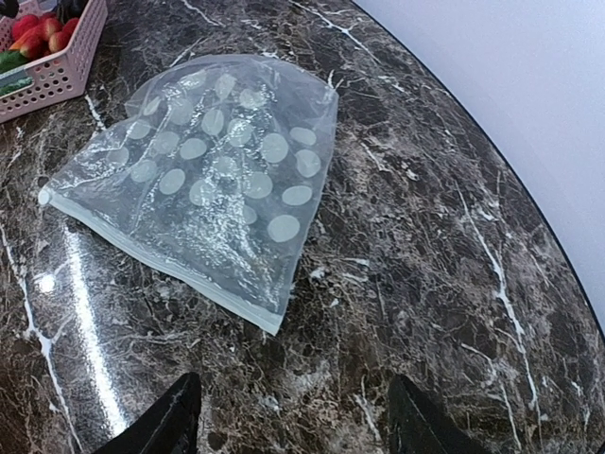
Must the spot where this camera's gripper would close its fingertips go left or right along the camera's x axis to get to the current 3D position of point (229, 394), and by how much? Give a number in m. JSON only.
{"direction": "left", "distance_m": 0.052}

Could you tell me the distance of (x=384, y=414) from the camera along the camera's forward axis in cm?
23.7

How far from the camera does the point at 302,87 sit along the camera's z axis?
0.313m

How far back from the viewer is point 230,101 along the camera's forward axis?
31.7 centimetres

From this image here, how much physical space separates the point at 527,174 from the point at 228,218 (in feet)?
1.366

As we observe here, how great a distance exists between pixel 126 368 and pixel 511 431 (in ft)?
1.226

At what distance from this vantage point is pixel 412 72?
44.7cm

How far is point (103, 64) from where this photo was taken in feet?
1.280

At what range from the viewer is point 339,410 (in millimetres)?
237

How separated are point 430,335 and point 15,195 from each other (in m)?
0.476

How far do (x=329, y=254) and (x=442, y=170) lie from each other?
0.611 ft

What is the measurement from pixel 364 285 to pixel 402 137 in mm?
198

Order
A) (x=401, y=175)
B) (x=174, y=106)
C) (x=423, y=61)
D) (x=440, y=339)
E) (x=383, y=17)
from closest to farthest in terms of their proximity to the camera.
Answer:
(x=440, y=339)
(x=174, y=106)
(x=401, y=175)
(x=423, y=61)
(x=383, y=17)

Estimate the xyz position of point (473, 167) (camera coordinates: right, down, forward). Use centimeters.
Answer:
(23.2, -7.7, 37.1)

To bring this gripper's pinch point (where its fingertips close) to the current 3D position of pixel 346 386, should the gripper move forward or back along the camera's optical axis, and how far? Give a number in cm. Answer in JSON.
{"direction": "forward", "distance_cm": 15.3}

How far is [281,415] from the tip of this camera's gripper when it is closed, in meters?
0.169

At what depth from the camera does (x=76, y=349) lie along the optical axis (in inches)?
8.99

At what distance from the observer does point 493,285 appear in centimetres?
30.2

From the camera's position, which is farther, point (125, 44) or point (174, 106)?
point (125, 44)

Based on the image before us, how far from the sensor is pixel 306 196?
0.311 m

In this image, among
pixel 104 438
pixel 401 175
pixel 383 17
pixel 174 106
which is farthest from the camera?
pixel 383 17

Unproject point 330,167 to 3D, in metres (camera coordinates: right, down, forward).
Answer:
(0.039, -0.064, 0.343)

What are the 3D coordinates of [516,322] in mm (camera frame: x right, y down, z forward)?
(243, 103, 285)

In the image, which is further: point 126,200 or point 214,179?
point 214,179

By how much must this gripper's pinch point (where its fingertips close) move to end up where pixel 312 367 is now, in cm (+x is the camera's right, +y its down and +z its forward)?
(1.5, 6.3, 15.7)

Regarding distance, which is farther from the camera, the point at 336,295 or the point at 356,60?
the point at 356,60

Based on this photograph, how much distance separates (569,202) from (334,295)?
357 mm
